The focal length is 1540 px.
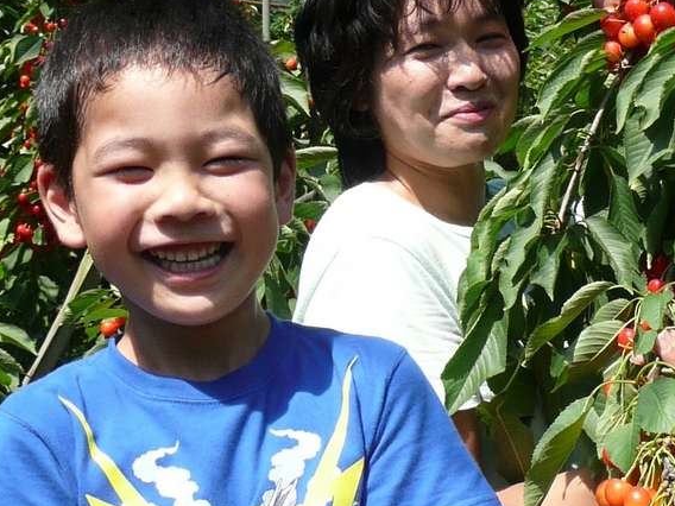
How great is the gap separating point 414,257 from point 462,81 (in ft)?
0.70

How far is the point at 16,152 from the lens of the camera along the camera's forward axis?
3.61 meters

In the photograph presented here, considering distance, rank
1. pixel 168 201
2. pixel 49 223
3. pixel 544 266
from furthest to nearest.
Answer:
1. pixel 49 223
2. pixel 544 266
3. pixel 168 201

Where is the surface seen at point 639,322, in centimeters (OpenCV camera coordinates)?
(28, 7, 144)

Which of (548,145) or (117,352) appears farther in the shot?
(548,145)

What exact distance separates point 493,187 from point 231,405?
822 mm

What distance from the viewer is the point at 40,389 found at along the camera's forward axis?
50.0 inches

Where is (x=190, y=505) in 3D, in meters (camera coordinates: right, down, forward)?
(-0.12, 0.20, 1.22)

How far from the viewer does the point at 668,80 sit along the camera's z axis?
5.01 ft

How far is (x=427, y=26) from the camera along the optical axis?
1739mm

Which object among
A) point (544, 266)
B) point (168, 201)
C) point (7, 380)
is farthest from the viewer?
point (7, 380)

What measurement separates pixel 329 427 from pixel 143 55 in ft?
1.14

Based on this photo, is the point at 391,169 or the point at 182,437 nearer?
the point at 182,437

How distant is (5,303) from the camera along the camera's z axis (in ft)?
10.9

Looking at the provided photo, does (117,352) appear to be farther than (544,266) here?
No

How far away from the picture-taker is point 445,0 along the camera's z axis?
173 cm

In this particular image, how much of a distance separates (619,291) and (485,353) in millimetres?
181

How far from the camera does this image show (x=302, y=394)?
1.29 meters

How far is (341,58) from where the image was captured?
71.0 inches

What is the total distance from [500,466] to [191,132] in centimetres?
62

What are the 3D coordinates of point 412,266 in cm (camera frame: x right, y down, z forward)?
(8, 1, 162)

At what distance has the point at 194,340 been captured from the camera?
131cm

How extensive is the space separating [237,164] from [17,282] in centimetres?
231
